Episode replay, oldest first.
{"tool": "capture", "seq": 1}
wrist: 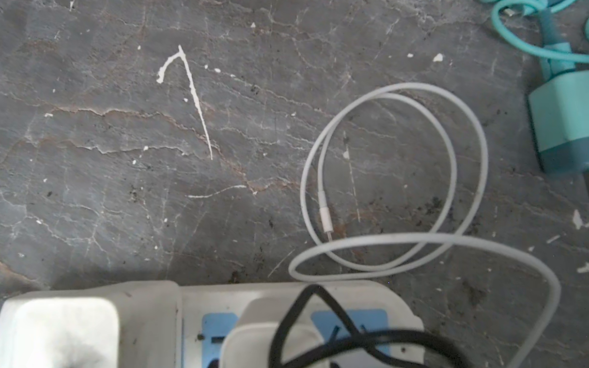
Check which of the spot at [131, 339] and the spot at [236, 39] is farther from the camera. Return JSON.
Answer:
{"answer": "spot at [236, 39]"}
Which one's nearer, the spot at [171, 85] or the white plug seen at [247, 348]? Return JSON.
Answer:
{"answer": "white plug seen at [247, 348]"}
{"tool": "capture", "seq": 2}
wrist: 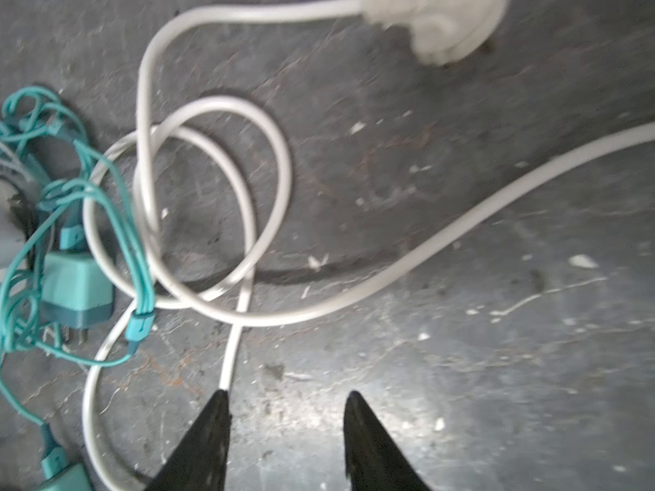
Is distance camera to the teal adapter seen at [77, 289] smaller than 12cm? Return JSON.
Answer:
{"answer": false}
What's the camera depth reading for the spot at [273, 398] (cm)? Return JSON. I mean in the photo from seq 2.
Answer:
{"answer_cm": 17.3}
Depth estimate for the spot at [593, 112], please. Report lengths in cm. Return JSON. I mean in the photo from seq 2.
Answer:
{"answer_cm": 14.3}
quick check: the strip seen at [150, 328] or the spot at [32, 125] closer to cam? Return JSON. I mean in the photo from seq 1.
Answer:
{"answer": "strip seen at [150, 328]"}
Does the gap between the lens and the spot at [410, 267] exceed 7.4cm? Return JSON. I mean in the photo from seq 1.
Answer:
{"answer": true}
